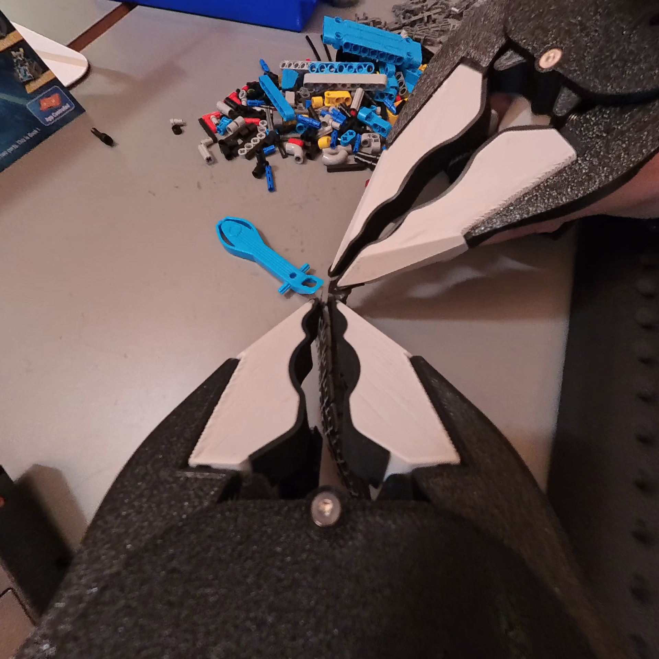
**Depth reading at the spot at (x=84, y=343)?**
About 17.6 cm.

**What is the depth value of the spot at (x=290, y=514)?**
About 5.1 cm.

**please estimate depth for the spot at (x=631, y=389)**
About 14.5 cm.

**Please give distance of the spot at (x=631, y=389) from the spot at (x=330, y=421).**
About 15.8 cm.

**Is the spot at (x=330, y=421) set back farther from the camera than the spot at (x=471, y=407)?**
Yep.

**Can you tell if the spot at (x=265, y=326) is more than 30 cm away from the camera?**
Nope.

